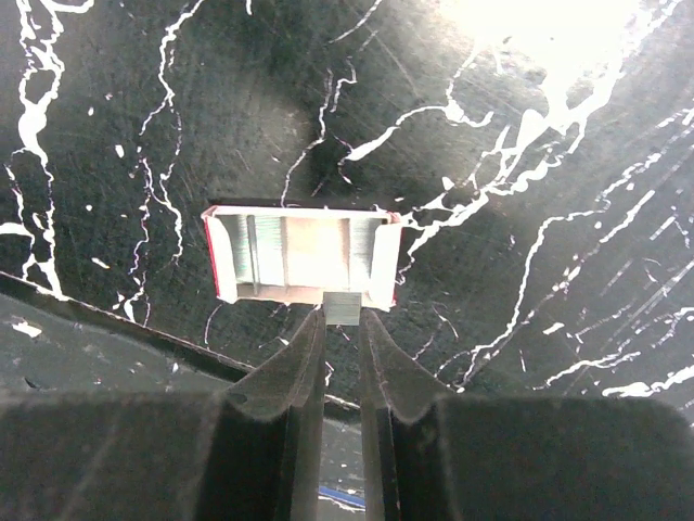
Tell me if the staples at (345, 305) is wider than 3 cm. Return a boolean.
false
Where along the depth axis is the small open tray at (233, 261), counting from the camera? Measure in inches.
about 6.7 in
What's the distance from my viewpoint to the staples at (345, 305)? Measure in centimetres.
about 15.2 cm
